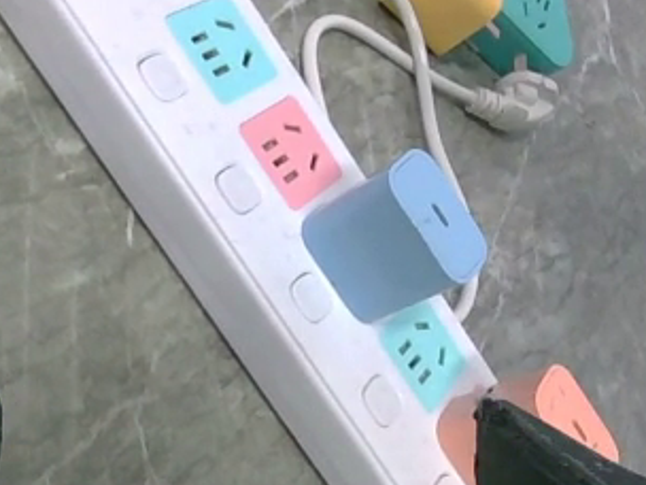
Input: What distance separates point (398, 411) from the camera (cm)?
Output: 27.7 cm.
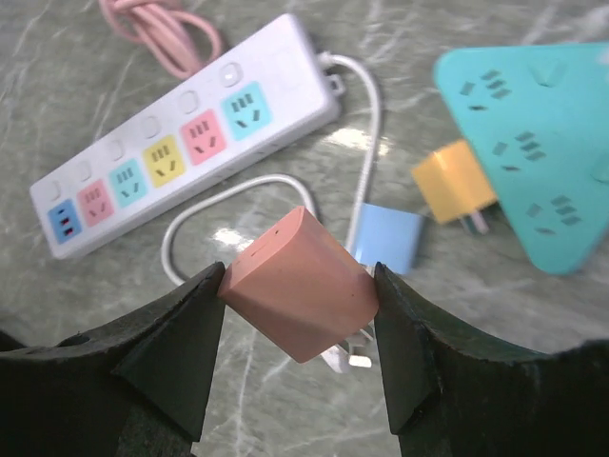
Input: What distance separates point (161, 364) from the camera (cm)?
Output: 8.5 cm.
